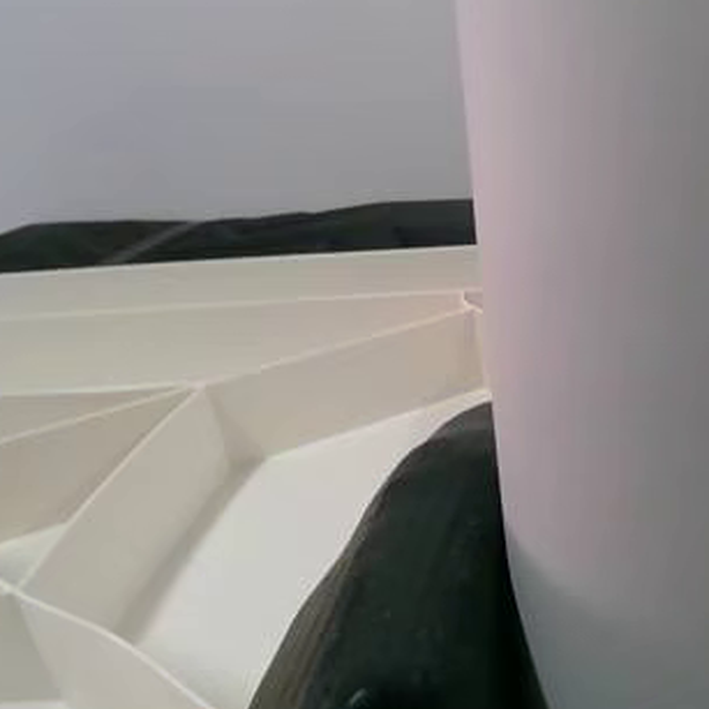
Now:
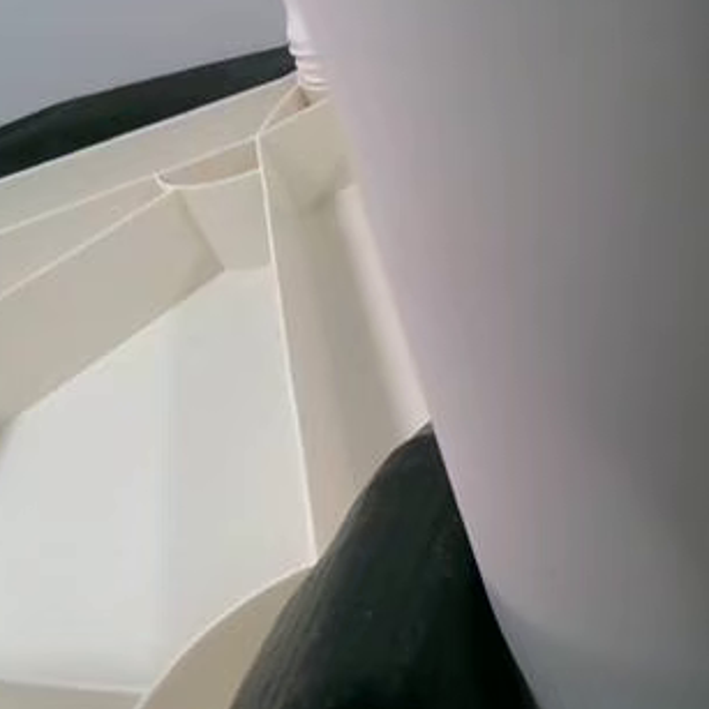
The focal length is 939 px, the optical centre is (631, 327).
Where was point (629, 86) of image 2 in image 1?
out of view
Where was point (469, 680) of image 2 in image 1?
on the gripper
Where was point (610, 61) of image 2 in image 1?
out of view
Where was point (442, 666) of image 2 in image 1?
on the gripper
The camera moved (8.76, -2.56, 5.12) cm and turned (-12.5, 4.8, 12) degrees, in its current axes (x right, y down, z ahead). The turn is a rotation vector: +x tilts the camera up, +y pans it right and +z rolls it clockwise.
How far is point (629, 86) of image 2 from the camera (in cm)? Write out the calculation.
In image 1: out of view, so can't triangulate
Depth ≈ 4.7 cm
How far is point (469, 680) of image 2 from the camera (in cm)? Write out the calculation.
In image 1: it moves with the camera, so can't triangulate
Depth ≈ 6.0 cm
